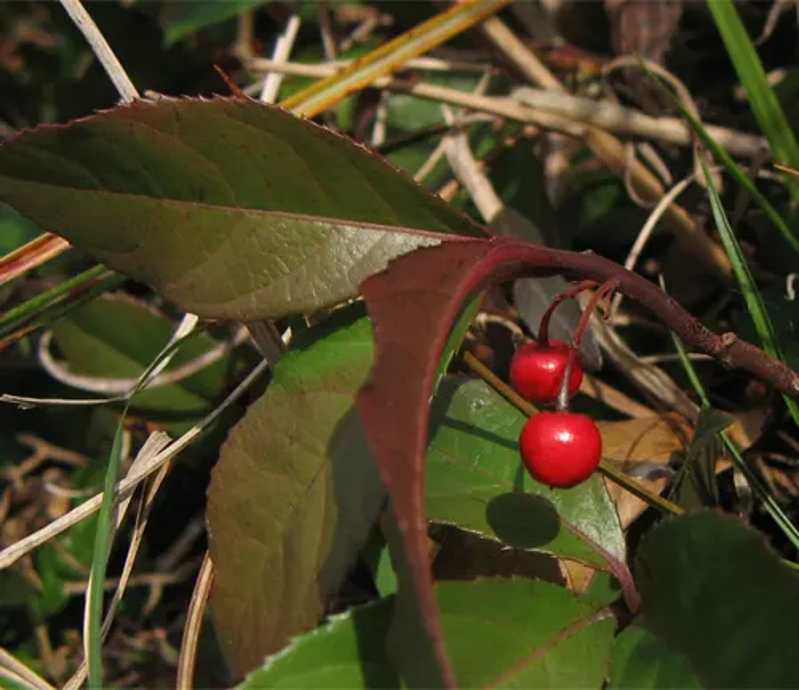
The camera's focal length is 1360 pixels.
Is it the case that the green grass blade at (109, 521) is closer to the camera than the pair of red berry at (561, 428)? No.
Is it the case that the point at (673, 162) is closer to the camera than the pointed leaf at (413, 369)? No.
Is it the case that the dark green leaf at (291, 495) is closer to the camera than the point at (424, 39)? Yes.
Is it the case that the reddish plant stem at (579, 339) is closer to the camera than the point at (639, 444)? Yes.
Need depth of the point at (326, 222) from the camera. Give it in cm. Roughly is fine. 12 centimeters.
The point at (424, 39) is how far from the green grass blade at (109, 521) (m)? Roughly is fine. 0.08 meters.
